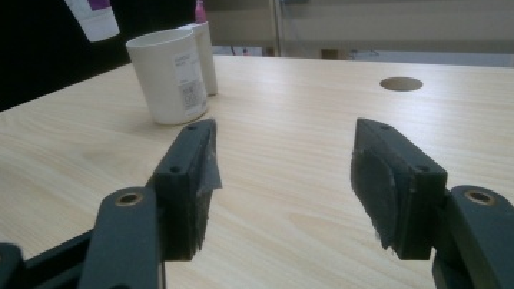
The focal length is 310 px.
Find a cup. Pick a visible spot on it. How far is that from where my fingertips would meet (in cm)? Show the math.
Where the fingertips would meet: at (281, 139), depth ≈ 11.2 cm
Cup: at (163, 53), depth ≈ 32.1 cm
Ahead = object depth - fingertip depth = 32.1 - 11.2 = 20.9 cm
Right of the fingertips ≈ -10.5 cm
Down from the fingertips ≈ -7.7 cm
Total distance = √(ahead² + right² + down²) = √(20.9² + (-10.5)² + (-7.7)²) = 24.6 cm
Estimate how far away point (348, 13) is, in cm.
155.8
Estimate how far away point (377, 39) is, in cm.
155.4
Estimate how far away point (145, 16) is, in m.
1.247
